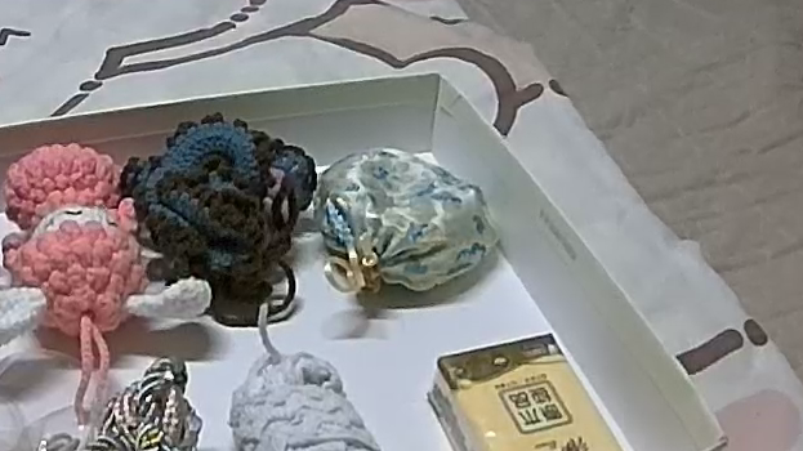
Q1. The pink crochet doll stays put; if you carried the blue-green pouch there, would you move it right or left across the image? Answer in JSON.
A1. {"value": "left"}

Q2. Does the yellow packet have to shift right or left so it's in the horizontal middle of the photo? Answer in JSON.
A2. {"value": "left"}

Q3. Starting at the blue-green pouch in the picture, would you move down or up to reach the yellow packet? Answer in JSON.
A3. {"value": "down"}

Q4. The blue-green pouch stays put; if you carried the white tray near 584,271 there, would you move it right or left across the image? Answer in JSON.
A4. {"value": "left"}

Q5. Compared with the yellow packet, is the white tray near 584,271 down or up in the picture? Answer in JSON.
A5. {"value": "up"}

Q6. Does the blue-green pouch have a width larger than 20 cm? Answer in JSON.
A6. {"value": false}

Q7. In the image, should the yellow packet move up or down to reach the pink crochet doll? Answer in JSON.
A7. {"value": "up"}

